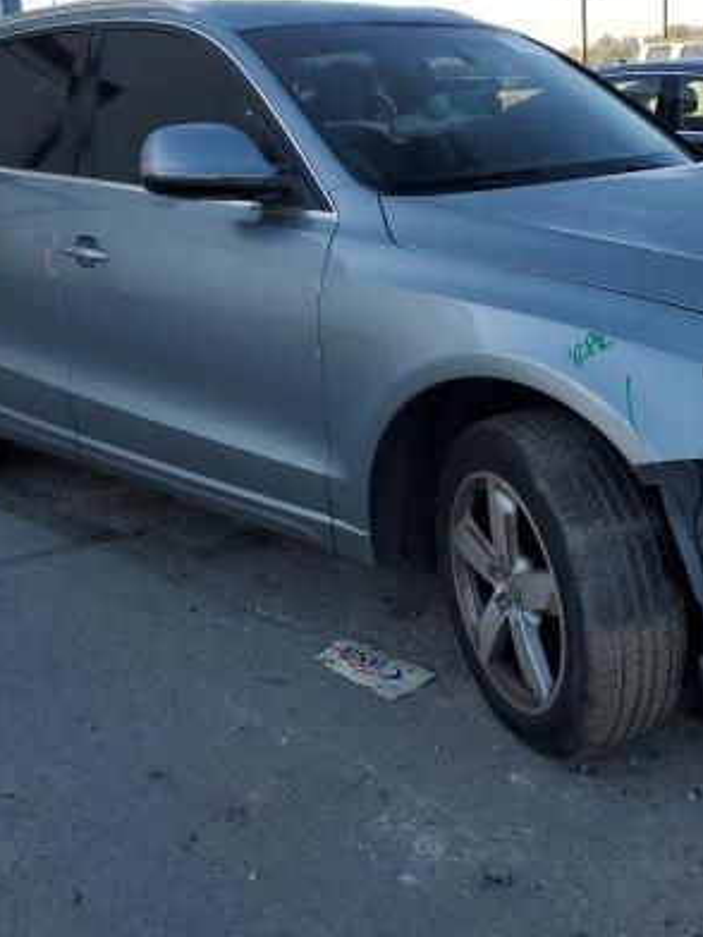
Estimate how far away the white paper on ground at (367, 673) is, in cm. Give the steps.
Opposite edges: (323, 648), (419, 689)
Actual size ≈ 29.3 cm
Size in pixels = √((419 − 323)² + (689 − 648)²) = 104 px
Focal length ≈ 1270 px
Depth = focal length × actual size ÷ size in pixels = 1270 × 29.3 ÷ 104 = 357.8 cm
